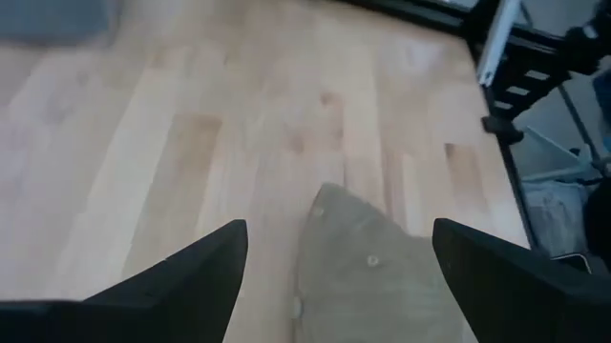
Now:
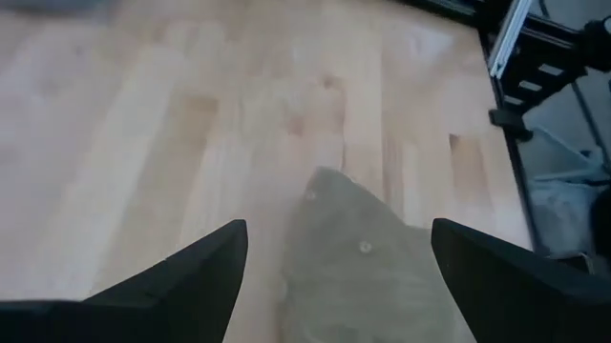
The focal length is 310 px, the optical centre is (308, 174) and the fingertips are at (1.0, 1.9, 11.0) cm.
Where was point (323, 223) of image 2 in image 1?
[331, 238]
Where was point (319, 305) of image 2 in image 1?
[332, 319]
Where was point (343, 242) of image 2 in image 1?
[351, 257]
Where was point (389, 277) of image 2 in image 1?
[397, 290]
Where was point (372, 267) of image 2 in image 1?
[380, 280]
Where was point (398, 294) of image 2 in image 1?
[406, 306]
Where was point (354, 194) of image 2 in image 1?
[358, 209]
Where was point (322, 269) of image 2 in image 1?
[332, 284]
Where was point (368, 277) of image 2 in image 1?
[376, 290]
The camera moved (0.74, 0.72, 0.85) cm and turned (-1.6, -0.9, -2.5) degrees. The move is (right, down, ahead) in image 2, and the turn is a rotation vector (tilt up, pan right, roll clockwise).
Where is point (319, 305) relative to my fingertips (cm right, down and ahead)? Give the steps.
Match in image 1: (332, 319)
Lens distortion: small
With the camera's turn undone = (332, 319) rotated by (1.6, 0.9, 2.5) degrees = (330, 310)
Parallax in x = 330 - 319 = 11 px
Pixels from centre = 330 - 308 = 22 px
Depth = (focal length * move right - pixels from centre * move ahead) / parallax = (310 * 0.74 - 22 * 0.85) / 11 = (229.4 - 18.7) / 11 = 210.7 / 11 = 19.2 cm
Right of the camera = (x - centre x) * depth / focal length = (319 - 308) * 19.2 / 310 = 0.7 cm
Down from the camera = (y - centre y) * depth / focal length = (305 - 174) * 19.2 / 310 = 8.1 cm
Offset = (right, down, depth) - fingertips = (0.7, 8.1, 19.2) - (1.0, 1.9, 11.0) = (-0.3, 6.2, 8.2) cm
Would the fingertips close on that exact spot? no
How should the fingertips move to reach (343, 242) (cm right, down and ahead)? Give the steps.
Match in image 1: (351, 257)
Lens distortion: small
With the camera's turn undone = (351, 257) rotated by (1.6, 0.9, 2.5) degrees = (352, 250)
Parallax in x = 352 - 343 = 9 px, too small to triangulate
Depth by eye ~ 20.7 cm
Right of the camera = (x - centre x) * depth / focal length = (343 - 308) * 20.7 / 310 = 2.3 cm
Down from the camera = (y - centre y) * depth / focal length = (242 - 174) * 20.7 / 310 = 4.5 cm
Offset = (right, down, depth) - fingertips = (2.3, 4.5, 20.7) - (1.0, 1.9, 11.0) = (1.3, 2.6, 9.7) cm
Would the fingertips close on that exact spot? no
